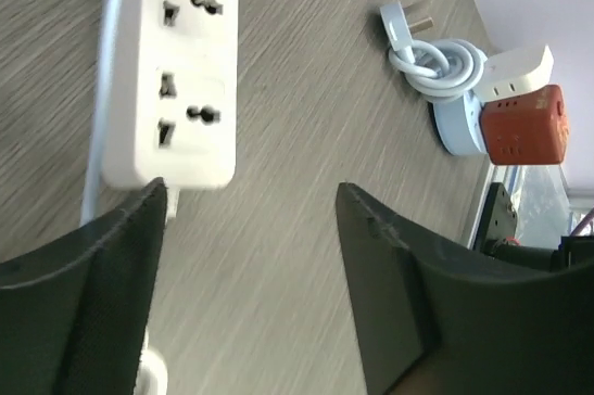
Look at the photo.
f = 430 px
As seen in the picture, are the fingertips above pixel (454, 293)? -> yes
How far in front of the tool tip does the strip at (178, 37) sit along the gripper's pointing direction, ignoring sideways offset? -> 63 mm
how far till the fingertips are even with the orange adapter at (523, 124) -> 159 mm
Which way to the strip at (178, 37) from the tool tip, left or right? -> left
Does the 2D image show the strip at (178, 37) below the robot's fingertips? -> no
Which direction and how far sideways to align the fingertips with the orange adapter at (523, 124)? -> 230 mm to the right
